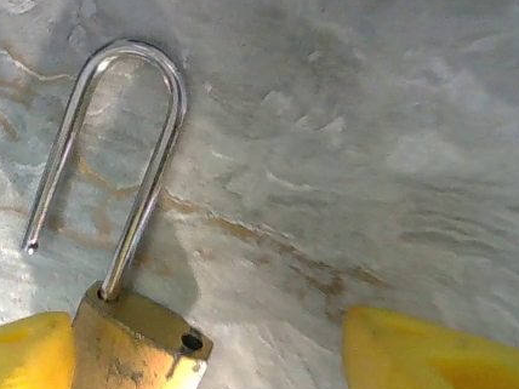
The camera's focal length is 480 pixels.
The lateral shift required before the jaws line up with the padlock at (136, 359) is 1.5cm to the left.
